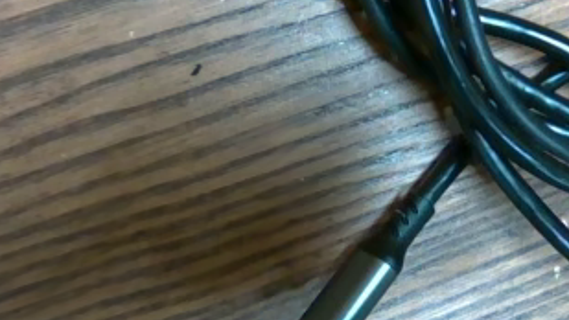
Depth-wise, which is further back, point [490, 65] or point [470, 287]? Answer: point [470, 287]
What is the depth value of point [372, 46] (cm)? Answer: about 12.4cm
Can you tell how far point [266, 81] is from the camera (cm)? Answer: about 12.4cm
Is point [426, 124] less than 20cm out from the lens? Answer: yes
